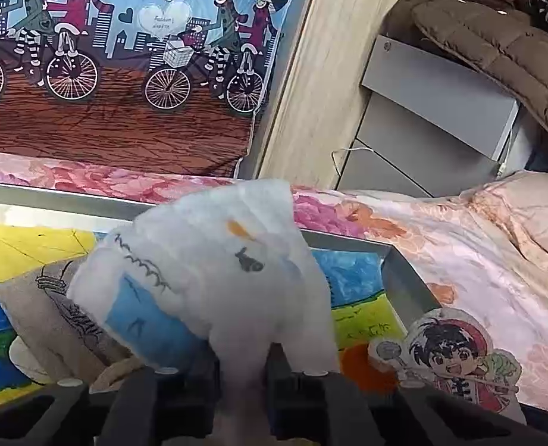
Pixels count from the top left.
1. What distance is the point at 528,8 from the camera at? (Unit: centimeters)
82.0
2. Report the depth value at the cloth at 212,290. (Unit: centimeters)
13.6
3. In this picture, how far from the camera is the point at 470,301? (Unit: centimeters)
36.6
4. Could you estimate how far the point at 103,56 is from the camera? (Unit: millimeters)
723
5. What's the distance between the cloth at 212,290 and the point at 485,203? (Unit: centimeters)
57.8
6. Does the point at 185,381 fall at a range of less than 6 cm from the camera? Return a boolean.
false
